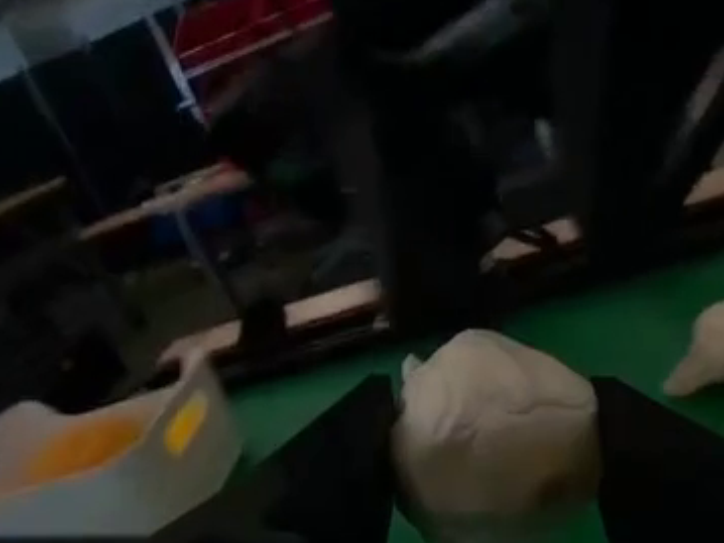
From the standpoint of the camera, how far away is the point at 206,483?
0.442 m

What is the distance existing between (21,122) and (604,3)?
12.238 feet

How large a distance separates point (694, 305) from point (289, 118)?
0.361 meters

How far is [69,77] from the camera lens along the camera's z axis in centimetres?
331.9

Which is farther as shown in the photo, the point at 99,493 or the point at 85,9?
the point at 85,9

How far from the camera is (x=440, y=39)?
16.6 centimetres

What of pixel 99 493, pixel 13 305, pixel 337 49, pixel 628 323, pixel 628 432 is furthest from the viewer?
pixel 13 305

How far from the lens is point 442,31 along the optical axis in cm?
16.5

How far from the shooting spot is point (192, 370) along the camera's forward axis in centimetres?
46.5

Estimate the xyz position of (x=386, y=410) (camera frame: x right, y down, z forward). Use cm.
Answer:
(0.4, 2.0, 9.3)

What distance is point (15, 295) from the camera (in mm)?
3208

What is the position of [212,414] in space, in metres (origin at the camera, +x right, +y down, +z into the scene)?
(-0.103, 0.101, 0.470)

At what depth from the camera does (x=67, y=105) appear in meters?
3.348

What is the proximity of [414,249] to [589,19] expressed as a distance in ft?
0.190

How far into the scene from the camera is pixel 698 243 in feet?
1.632

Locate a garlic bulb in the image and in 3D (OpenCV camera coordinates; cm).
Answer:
(495,432), at (1.9, 2.3, 9.3)

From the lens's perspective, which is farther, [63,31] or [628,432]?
[63,31]

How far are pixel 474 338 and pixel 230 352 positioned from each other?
56.9cm
